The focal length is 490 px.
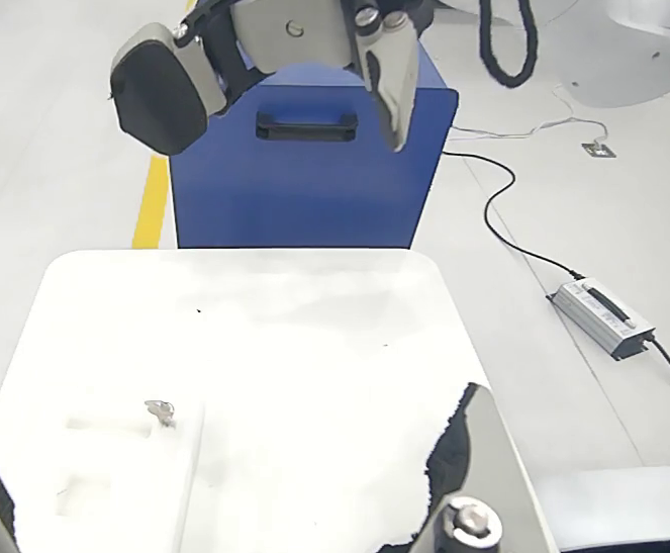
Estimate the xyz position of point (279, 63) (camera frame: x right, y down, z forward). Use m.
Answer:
(-0.029, -0.106, 0.261)

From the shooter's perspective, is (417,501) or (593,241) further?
(593,241)

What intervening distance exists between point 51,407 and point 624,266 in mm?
2018

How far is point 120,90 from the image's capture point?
24.1 centimetres

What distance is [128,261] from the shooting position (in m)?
0.713

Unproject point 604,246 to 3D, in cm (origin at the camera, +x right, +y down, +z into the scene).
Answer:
(97.8, -9.9, 207.1)

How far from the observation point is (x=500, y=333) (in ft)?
5.342

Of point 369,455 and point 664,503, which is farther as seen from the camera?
point 664,503

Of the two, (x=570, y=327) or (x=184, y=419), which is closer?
(x=184, y=419)

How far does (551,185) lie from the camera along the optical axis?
7.781 feet

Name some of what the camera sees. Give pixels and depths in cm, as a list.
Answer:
- blue cabinet (300, 164): 76.6 cm

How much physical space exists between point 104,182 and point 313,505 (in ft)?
6.171

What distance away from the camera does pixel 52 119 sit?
7.615 ft

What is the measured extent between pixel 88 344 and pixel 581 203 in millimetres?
2172

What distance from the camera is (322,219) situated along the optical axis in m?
0.832

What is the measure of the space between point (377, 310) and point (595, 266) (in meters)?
1.510

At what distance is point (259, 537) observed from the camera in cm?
43.1

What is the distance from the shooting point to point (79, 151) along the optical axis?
2.121 meters
